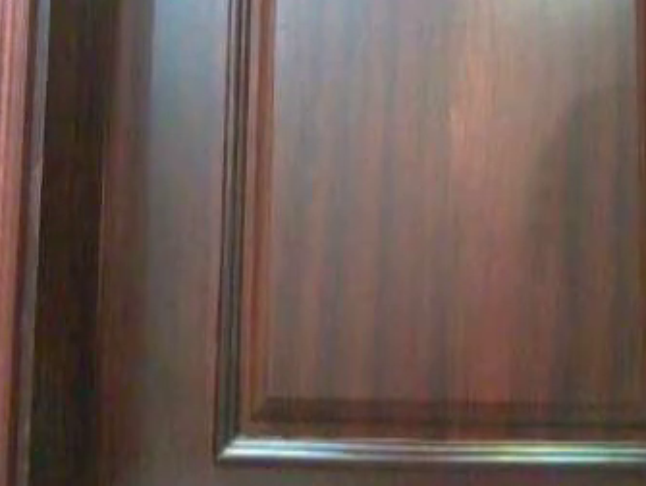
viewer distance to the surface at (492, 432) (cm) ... 56.1
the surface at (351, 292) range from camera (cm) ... 59.9
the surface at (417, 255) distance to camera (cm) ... 59.4
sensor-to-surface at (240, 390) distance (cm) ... 60.1
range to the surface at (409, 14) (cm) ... 62.9
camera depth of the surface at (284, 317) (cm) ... 60.5
